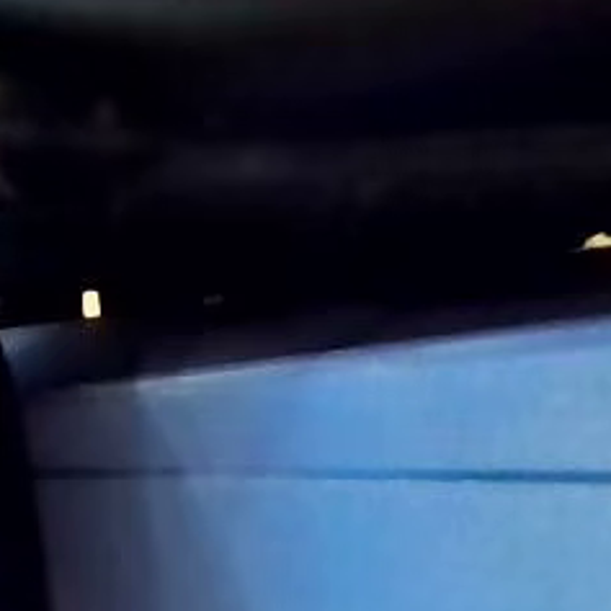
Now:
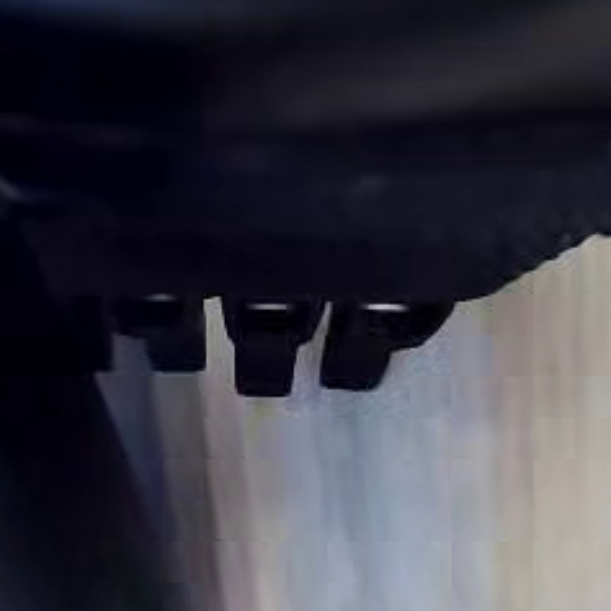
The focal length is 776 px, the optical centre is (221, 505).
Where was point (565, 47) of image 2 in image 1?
on the gripper
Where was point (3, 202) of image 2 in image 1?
on the gripper
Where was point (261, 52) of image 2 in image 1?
on the gripper
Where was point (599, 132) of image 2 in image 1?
on the gripper
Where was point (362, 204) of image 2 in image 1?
on the gripper
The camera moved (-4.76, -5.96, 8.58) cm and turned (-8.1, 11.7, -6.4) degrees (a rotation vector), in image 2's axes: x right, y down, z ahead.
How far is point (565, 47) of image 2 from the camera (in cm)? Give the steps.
In image 1: it moves with the camera, so can't triangulate
Depth by eye ~ 4.6 cm
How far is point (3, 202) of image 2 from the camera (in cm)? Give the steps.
In image 1: it moves with the camera, so can't triangulate
Depth by eye ~ 5.5 cm
